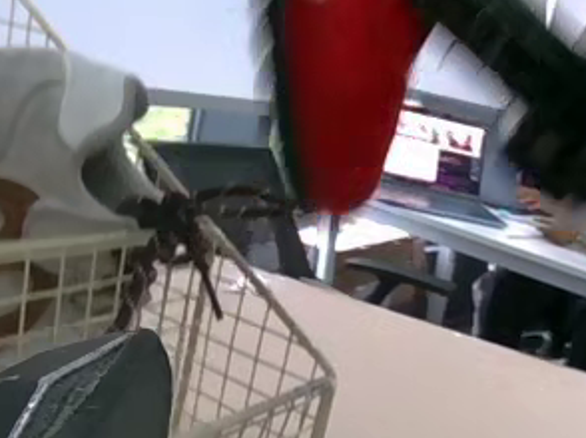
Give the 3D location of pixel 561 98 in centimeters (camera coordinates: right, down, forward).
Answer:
(7.9, -3.5, 22.8)

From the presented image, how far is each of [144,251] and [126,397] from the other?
6.62 inches

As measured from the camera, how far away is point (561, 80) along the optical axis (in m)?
0.226

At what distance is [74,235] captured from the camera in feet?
0.781

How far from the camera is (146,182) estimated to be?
0.817ft

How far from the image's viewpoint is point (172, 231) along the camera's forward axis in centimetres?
24.7

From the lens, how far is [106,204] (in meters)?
0.244

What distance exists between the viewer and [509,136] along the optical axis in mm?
240

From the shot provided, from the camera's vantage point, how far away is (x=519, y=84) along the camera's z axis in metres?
0.230

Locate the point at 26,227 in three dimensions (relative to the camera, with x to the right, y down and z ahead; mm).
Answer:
(-79, 3, 241)

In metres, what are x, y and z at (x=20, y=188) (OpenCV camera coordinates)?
(-0.080, -0.009, 0.239)

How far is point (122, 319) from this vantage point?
258 mm

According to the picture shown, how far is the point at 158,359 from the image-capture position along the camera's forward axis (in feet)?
0.310
